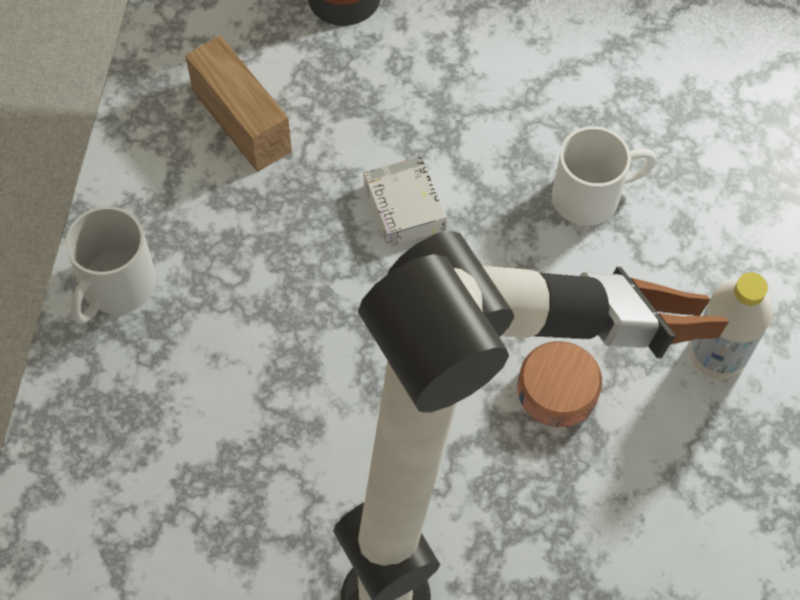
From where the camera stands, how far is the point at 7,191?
2372 mm

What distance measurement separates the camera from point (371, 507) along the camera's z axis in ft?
3.553

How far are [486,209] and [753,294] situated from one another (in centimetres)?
33.8

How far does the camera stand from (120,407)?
4.804ft

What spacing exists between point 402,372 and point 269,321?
0.685 m

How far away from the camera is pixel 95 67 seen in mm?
2487

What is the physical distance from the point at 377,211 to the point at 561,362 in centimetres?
26.4

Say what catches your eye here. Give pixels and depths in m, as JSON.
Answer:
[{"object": "box", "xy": [404, 201], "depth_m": 1.545}, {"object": "bottle", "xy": [741, 329], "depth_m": 1.388}]

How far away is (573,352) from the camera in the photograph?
1460mm

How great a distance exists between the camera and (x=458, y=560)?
139.6 centimetres

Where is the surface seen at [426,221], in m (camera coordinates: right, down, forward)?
(0.029, -0.085, 1.534)

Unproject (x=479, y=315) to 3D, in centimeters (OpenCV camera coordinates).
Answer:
(4.7, 0.9, 84.5)

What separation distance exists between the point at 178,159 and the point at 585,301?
2.270 feet

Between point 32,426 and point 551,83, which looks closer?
point 32,426

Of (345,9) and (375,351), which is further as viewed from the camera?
(345,9)

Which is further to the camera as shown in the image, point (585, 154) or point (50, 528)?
point (585, 154)

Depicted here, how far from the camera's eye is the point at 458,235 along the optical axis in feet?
3.330

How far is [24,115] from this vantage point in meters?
2.440
